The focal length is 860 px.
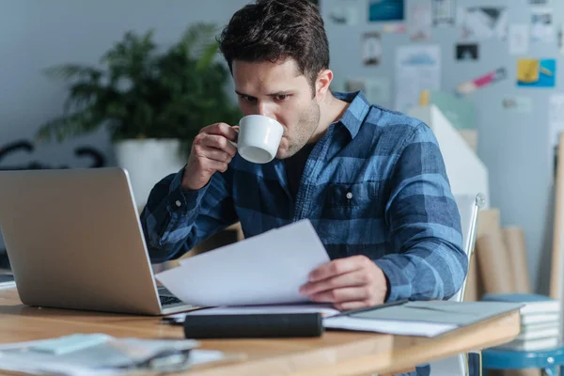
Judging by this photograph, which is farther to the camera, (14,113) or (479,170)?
(14,113)

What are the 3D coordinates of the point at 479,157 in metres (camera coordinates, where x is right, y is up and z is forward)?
(0.67, 0.10, 2.91)

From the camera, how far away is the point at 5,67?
339cm

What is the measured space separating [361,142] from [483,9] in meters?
1.47

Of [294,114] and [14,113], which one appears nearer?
[294,114]

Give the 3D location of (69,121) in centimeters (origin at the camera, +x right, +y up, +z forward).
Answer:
(-80, 25, 323)

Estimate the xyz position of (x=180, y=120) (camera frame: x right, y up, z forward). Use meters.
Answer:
(-0.38, 0.25, 3.20)

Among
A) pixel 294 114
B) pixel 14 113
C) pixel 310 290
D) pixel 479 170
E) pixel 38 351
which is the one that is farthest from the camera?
pixel 14 113

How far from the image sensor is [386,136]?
5.10ft

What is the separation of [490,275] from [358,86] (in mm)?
841

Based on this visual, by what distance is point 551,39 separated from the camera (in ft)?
9.00

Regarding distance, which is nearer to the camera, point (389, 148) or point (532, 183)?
point (389, 148)

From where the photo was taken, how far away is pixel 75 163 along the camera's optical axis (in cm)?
359

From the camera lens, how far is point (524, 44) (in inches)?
110

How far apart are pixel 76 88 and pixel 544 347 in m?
1.89

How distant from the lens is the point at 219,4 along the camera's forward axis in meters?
3.82

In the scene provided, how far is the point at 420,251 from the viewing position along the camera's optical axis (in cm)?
127

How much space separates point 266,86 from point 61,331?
1.89ft

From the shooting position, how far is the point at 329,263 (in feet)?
3.45

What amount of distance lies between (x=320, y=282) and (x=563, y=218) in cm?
183

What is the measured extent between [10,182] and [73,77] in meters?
2.34

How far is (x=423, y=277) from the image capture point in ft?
3.94

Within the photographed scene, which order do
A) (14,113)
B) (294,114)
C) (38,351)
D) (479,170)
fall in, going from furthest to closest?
(14,113) → (479,170) → (294,114) → (38,351)
